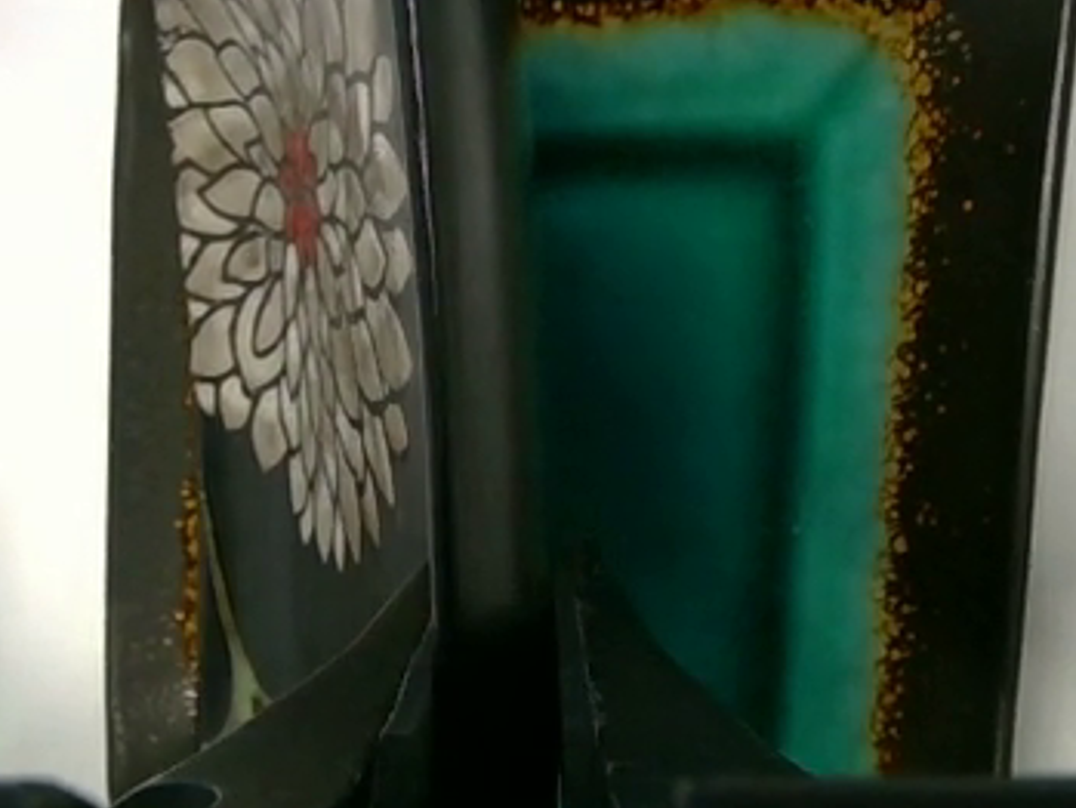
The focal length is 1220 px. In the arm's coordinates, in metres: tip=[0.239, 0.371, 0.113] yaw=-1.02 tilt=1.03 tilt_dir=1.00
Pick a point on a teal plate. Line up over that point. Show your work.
Teal plate: pixel (744, 374)
Going straight down, the gripper lands at: (749, 533)
Offset right in the picture ~ 0.000 m
Offset up in the picture ~ 0.026 m
Picture right, in the arm's axes = (cos(yaw), sin(yaw)) = (cos(-1.02), sin(-1.02)) = (0.523, -0.852)
Picture up, in the arm's axes = (-sin(yaw), cos(yaw)) = (0.852, 0.523)
Move = offset right * picture right + offset up * picture up = 0.000 * (0.523, -0.852) + 0.026 * (0.852, 0.523) = (0.022, 0.014) m
New position = tip + move = (0.239, 0.371) + (0.022, 0.014) = (0.261, 0.385) m
Length of the move = sqrt(0.022**2 + 0.014**2) = 0.026 m
Lined up to begin with (within 0.02 m)? 0.026 >= 0.02, so no
